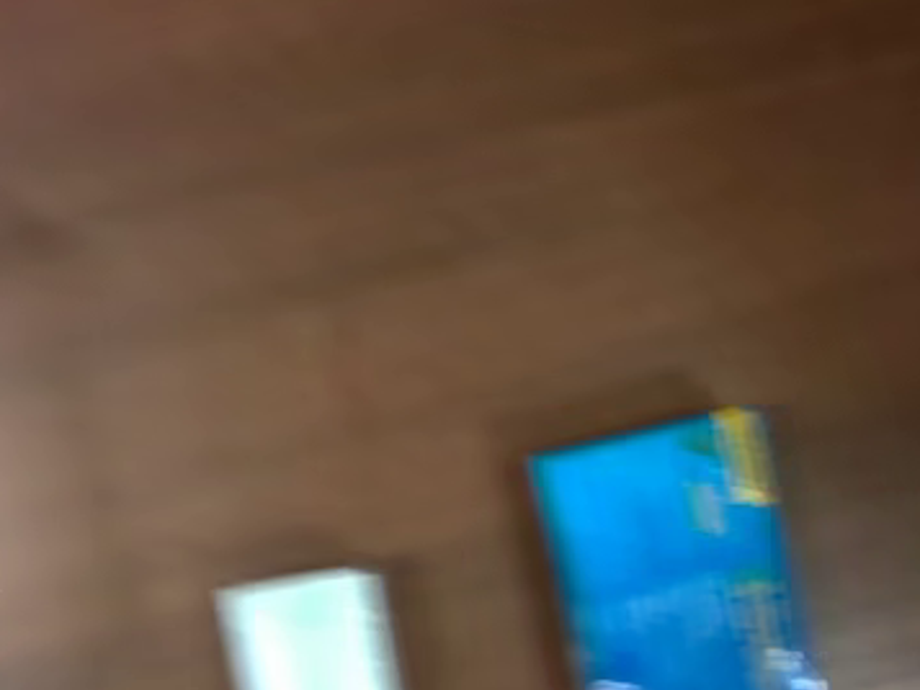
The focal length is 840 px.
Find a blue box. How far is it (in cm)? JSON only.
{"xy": [658, 508], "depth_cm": 30.3}
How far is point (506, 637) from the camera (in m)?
0.333
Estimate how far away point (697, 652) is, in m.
0.304
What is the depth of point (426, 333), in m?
0.326
